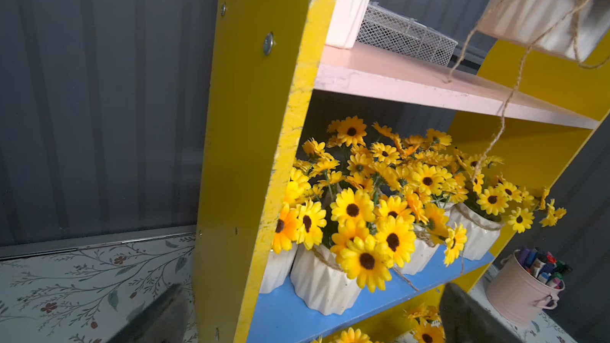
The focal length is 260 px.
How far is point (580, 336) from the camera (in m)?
0.608
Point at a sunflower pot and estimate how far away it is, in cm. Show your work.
Location: (329, 292)
Edges: (298, 253), (344, 310)
Size in the image = sqrt((344 - 298)^2 + (310 - 253)^2) = 73 px
True size ≈ 8.1 cm
Distance from the camera = focal length * true size / size in the image = 260 * 8.1 / 73 = 28.8 cm
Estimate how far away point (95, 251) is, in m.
0.430
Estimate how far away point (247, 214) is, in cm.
17.7
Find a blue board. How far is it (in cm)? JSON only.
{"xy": [285, 325], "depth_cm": 27.9}
